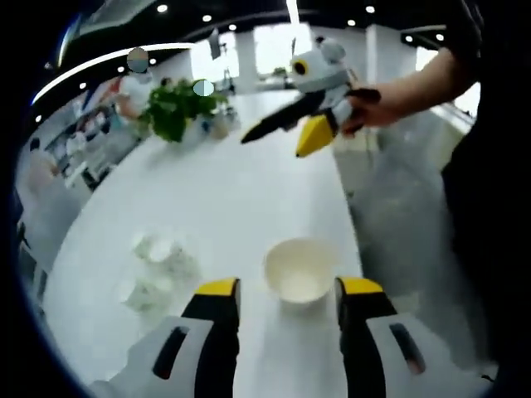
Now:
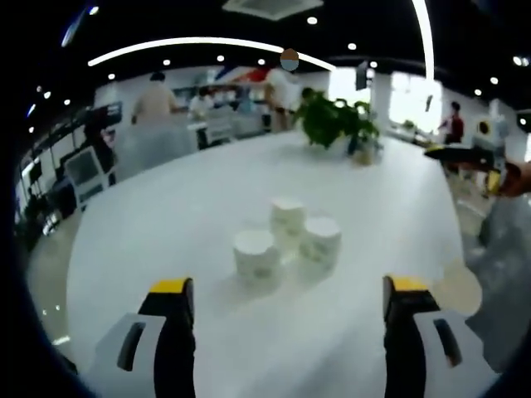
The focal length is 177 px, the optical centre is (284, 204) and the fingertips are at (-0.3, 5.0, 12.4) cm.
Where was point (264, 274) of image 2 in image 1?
[146, 306]
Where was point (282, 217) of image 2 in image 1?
[140, 253]
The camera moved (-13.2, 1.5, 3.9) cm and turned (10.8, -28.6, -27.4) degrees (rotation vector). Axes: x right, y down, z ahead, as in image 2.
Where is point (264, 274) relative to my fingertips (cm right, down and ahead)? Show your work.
Match in image 1: (146, 306)
Lens distortion: too large to triangulate
Depth ~ 19.9 cm
Right of the camera ~ -2.4 cm
Down from the camera ~ 8.4 cm
Offset = (right, down, depth) - fingertips = (-2.4, 8.4, 19.9) - (-0.3, 5.0, 12.4) = (-2.1, 3.4, 7.5) cm
Is that point where the fingertips would close? no
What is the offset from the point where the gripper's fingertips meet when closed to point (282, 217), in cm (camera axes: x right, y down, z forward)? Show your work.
Match in image 1: (140, 253)
Lens distortion: too large to triangulate
Depth ~ 26.0 cm
Right of the camera = (x - centre x) * depth / focal length = (282 - 284) * 26.0 / 177 = -0.3 cm
Down from the camera = (y - centre y) * depth / focal length = (217 - 204) * 26.0 / 177 = 1.9 cm
Offset = (right, down, depth) - fingertips = (-0.3, 1.9, 26.0) - (-0.3, 5.0, 12.4) = (0.0, -3.1, 13.6) cm
Is that point where the fingertips would close? no
